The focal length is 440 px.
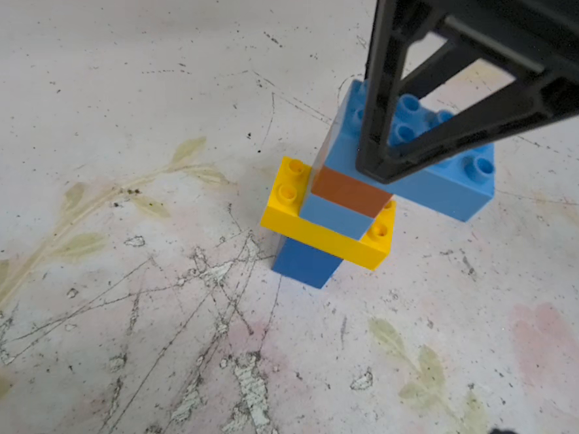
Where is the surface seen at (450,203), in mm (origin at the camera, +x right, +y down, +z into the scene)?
(66, -5, 184)

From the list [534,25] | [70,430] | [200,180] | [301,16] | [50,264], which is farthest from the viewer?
[301,16]

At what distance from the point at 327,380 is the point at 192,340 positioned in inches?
2.94

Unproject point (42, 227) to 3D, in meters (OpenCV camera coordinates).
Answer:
(-0.136, 0.006, 0.238)

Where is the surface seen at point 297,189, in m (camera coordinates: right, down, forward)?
(0.003, -0.013, 0.218)

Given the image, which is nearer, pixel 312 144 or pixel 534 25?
pixel 534 25

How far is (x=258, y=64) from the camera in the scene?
337 mm

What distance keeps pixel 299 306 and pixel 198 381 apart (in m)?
0.068

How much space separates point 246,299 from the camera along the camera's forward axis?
24.8cm

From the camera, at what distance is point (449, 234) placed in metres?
0.305

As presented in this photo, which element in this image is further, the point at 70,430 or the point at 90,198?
the point at 90,198

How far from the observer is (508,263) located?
30.6cm

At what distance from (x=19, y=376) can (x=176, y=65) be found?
0.695ft

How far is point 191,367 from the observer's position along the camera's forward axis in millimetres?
224

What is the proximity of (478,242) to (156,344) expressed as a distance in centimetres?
21.9

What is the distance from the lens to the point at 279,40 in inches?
13.93

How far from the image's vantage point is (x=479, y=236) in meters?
0.310

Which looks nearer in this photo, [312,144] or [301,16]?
[312,144]

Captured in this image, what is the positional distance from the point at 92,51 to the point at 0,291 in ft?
0.549

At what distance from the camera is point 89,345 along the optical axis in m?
0.216

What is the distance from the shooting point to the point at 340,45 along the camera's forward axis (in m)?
0.370

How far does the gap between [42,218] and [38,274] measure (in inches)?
1.25

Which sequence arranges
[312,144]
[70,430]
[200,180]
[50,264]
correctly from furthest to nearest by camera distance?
[312,144]
[200,180]
[50,264]
[70,430]
